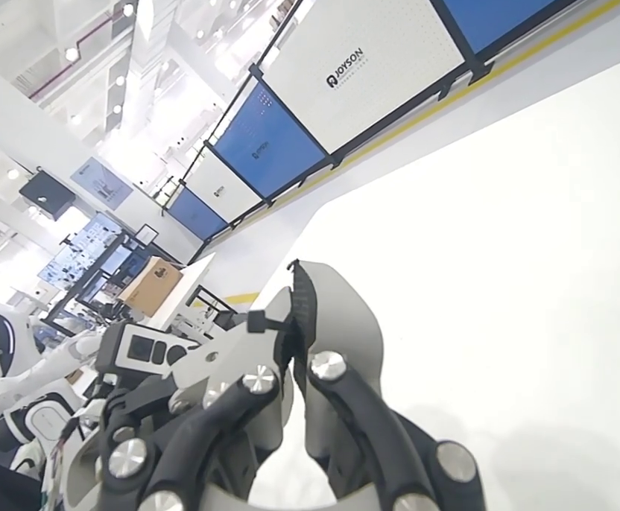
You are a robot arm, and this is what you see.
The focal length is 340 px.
Estimate the true distance between point 306,10 and point 586,54.
151.9cm
How much distance lies between point 480,351 and point 438,226, point to point?
16.4cm
what is distance between point 566,126 and point 10,342
158.0cm
Give me the range from the camera to point 480,351.
22.6cm
nearer the camera? point 270,194 or point 10,342
point 10,342
Estimate how far from the lens point 566,126 is.
31.4cm
